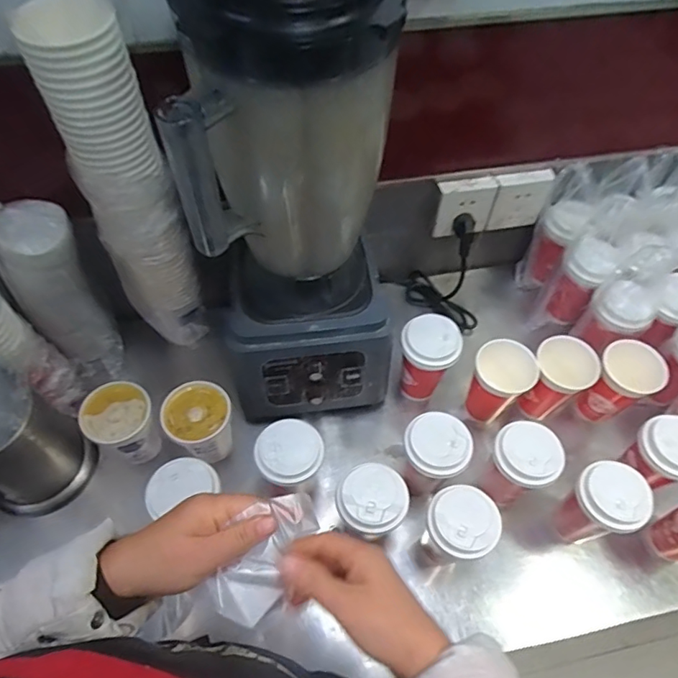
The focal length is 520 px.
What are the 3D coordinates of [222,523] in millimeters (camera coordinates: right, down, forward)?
(-83, 133, 364)

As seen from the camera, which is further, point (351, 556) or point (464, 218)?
point (464, 218)

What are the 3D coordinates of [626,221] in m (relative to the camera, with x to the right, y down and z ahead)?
(0.417, -0.168, 0.774)

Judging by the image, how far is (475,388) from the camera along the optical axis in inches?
30.15

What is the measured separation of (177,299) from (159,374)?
0.580ft

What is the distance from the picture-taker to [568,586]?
0.670 m

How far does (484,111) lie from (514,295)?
345 millimetres

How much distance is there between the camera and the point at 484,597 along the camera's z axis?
663mm

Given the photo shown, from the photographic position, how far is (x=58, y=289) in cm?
69.4

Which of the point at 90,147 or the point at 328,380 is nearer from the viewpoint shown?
the point at 90,147

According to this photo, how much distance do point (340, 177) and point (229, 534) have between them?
329 millimetres

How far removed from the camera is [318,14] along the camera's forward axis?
39.5 cm

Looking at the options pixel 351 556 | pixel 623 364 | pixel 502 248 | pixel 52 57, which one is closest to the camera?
pixel 351 556

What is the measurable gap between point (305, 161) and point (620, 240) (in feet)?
1.793

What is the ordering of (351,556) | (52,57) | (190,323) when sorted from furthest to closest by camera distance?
(190,323) > (52,57) > (351,556)

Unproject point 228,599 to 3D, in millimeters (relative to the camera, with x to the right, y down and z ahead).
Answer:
(-79, 189, 361)

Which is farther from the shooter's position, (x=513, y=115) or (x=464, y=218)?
(x=513, y=115)

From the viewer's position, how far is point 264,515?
0.372 metres

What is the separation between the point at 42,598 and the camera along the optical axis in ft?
1.064

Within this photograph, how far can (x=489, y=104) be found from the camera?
1.004m

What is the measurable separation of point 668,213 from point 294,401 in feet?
2.072

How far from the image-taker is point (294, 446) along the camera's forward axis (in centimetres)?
61.9

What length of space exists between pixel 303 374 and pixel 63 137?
373 millimetres
